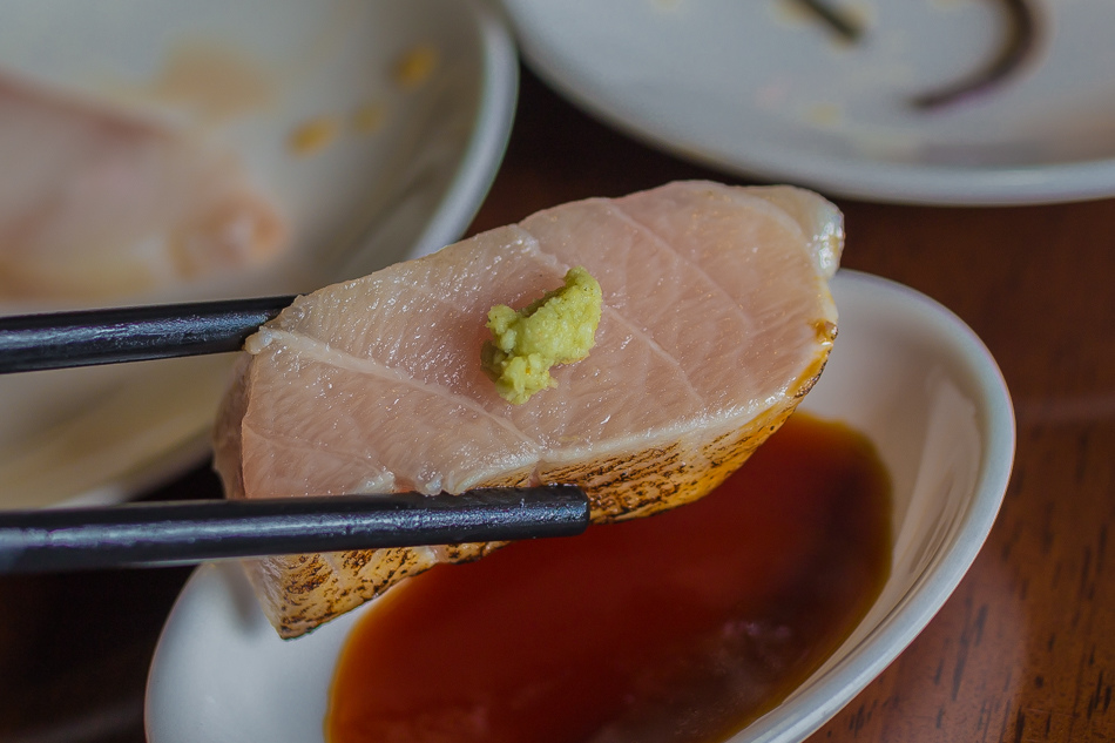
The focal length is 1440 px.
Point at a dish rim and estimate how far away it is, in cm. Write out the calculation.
Pixel: (925, 586)
Edge pixels: (144, 715), (1013, 445)
Apparent size = √((1013 - 144)² + (715 - 445)²) = 910 px
True size ≈ 8.7 cm
Depth = focal length × true size / apparent size = 1440 × 8.7 / 910 = 13.8 cm
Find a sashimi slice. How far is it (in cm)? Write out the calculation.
Pixel: (605, 412)
Edge pixels: (224, 483), (835, 267)
Apparent size = √((835 - 224)² + (483 - 267)²) = 648 px
True size ≈ 6.6 cm
Depth = focal length × true size / apparent size = 1440 × 6.6 / 648 = 14.7 cm
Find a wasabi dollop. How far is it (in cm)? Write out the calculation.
Pixel: (541, 337)
Edge pixels: (494, 382), (597, 283)
Apparent size = √((597 - 494)² + (382 - 283)²) = 143 px
True size ≈ 1.3 cm
Depth = focal length × true size / apparent size = 1440 × 1.3 / 143 = 13.1 cm
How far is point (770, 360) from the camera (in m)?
0.146
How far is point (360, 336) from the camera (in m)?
0.144
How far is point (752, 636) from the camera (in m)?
0.149
